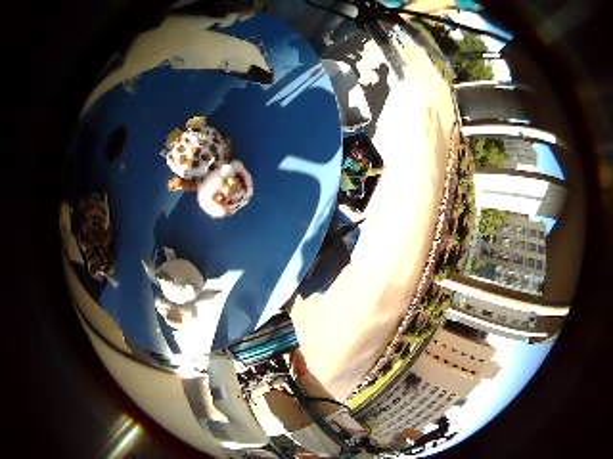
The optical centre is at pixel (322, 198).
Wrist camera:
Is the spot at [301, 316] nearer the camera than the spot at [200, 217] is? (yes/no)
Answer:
no
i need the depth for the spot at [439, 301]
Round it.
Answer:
3.5 m
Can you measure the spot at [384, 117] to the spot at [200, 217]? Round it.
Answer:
2.3 m
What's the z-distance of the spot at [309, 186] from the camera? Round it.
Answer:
0.3 m
